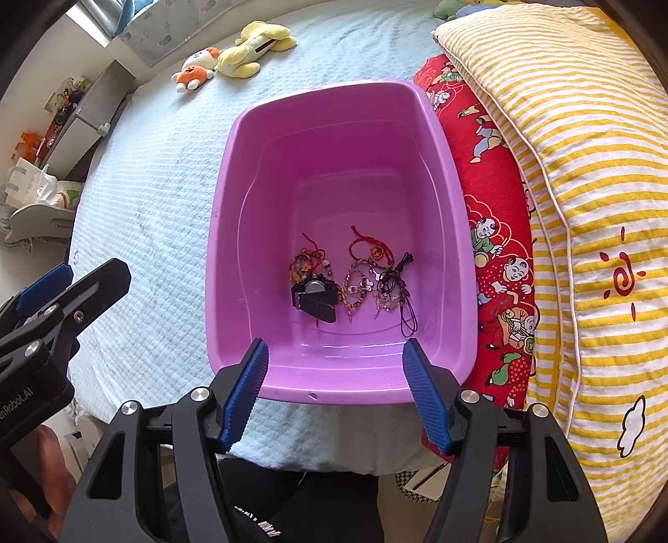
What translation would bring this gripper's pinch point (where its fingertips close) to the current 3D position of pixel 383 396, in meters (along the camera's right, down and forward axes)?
(0.038, 0.054, 0.064)

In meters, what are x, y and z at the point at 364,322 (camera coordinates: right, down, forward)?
(0.044, 0.056, 0.387)

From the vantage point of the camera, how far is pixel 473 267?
0.195m

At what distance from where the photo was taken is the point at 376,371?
24.7 cm

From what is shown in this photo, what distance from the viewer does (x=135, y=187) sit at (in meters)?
0.547

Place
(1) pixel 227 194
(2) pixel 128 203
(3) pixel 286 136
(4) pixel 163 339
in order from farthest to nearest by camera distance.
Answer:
(2) pixel 128 203, (4) pixel 163 339, (3) pixel 286 136, (1) pixel 227 194

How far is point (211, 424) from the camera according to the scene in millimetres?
66

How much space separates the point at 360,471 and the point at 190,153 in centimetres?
79.0

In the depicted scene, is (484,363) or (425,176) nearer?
(484,363)

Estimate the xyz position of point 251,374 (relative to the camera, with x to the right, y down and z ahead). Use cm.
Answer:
(-3.4, 3.6, 9.7)

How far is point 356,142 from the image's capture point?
35.0cm

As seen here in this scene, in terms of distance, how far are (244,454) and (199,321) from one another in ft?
0.881

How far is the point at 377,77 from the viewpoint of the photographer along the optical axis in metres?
0.451

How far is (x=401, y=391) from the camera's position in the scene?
0.626 ft

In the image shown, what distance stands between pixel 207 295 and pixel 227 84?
2.325 feet

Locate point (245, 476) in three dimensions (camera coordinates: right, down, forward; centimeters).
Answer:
(-16.0, 33.8, 34.0)

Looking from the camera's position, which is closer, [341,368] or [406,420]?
[341,368]

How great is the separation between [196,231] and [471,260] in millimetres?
496

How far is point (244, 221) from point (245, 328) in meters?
0.131

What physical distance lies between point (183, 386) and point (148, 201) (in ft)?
1.562

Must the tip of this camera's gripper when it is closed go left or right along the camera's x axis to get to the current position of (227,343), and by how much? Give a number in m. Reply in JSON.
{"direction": "left", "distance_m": 0.113}

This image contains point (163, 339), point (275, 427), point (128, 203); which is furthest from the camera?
point (128, 203)

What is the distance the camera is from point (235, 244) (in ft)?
0.916

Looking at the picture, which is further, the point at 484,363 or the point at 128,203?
the point at 128,203

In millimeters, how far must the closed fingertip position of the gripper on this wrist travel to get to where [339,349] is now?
264

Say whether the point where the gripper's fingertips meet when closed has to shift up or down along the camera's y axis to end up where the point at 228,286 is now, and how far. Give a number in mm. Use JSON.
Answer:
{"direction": "up", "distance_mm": 35}

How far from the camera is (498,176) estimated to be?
18.6 centimetres
